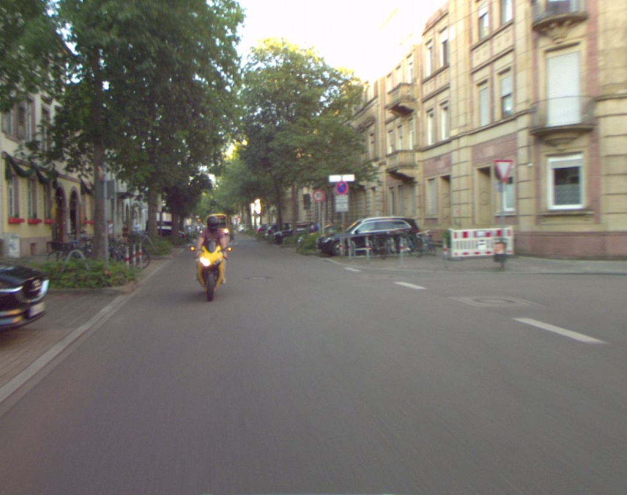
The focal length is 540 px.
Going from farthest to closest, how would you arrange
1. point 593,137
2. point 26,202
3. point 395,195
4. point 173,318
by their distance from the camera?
1. point 395,195
2. point 26,202
3. point 593,137
4. point 173,318

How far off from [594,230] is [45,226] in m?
23.0

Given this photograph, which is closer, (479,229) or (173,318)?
(173,318)

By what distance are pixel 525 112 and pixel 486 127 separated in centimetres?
294

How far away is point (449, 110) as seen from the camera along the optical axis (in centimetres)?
2663

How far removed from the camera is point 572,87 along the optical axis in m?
19.4

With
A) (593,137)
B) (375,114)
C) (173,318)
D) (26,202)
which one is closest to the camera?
(173,318)

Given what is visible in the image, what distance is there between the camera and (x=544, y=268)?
18.0 meters

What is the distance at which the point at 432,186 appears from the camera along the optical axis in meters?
29.4

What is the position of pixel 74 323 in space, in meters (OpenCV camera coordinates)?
(-4.17, 1.32, 8.67)

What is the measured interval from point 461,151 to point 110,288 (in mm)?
18579

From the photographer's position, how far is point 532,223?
20550 mm

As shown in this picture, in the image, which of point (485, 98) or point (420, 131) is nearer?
point (485, 98)

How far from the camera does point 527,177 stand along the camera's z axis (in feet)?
67.7

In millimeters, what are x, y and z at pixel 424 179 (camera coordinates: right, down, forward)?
(5408, -3664, 30046)

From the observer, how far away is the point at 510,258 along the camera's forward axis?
66.9ft

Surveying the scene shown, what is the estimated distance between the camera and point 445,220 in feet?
92.5

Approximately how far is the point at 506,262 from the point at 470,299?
29.4ft

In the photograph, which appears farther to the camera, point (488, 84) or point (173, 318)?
point (488, 84)

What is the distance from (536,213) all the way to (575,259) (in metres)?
2.02

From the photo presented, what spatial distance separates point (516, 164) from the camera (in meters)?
21.5

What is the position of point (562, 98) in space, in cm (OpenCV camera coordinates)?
(785, -497, 1962)

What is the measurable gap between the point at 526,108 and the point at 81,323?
683 inches
